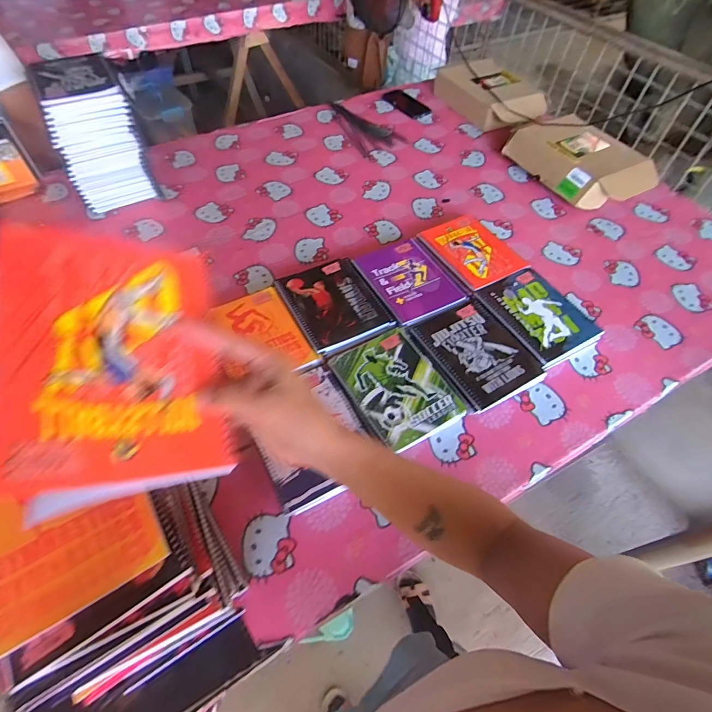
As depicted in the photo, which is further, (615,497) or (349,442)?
(615,497)

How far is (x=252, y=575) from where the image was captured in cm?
57.0

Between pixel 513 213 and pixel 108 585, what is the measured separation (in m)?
1.111

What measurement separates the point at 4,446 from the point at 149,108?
239.0 centimetres

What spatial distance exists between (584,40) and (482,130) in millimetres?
374

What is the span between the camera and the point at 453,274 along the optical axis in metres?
0.891

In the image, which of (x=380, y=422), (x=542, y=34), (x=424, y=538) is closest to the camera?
(x=424, y=538)

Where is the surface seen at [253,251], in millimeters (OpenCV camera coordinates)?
(-233, -238, 949)

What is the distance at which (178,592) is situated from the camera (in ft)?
1.247

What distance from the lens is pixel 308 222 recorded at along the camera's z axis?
1.014 m

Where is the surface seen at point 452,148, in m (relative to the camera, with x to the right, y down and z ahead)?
(0.287, -0.618, 1.245)

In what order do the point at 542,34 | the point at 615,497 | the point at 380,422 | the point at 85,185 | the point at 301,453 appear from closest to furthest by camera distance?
the point at 301,453 → the point at 380,422 → the point at 85,185 → the point at 542,34 → the point at 615,497

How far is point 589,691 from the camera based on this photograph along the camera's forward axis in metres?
0.242

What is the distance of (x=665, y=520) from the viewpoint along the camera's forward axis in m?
1.632

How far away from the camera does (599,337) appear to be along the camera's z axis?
0.825 meters

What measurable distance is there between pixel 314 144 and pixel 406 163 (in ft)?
0.913

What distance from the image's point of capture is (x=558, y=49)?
4.379 ft

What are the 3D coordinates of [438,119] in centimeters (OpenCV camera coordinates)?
(26.4, -76.0, 134.4)

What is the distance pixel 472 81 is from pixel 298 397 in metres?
1.375

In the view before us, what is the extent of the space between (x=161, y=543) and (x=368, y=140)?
3.944 ft

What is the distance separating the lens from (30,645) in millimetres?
342

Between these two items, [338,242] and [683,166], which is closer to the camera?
[338,242]

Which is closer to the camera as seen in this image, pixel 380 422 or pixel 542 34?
pixel 380 422
